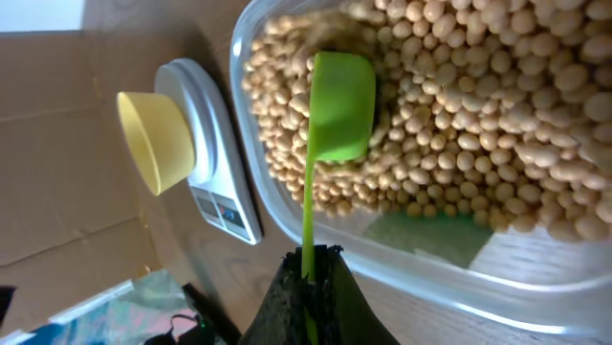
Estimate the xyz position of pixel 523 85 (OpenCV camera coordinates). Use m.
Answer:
(0.062, -0.024, 0.086)

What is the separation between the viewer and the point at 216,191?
0.375 meters

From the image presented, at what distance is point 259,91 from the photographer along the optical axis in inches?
6.02

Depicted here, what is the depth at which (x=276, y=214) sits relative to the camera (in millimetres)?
165

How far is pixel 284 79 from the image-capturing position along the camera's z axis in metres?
0.144

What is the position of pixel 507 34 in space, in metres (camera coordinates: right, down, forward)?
(0.057, -0.038, 0.085)

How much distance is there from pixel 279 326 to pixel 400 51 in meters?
0.097

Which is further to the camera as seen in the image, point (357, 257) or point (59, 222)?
point (59, 222)

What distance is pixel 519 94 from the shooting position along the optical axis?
8.8 centimetres

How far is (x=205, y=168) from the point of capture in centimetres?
34.2

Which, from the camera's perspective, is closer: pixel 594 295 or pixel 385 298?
pixel 594 295

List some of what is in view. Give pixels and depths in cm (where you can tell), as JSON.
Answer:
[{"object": "green scoop", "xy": [341, 96], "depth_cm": 11.5}, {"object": "clear tub", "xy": [421, 264]}]

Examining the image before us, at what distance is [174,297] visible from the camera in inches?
45.43

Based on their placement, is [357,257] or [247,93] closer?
[357,257]

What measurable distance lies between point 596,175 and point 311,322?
8.0 centimetres

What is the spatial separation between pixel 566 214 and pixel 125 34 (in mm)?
660

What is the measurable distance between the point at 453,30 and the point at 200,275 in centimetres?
69.6

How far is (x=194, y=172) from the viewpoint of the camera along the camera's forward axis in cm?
36.1
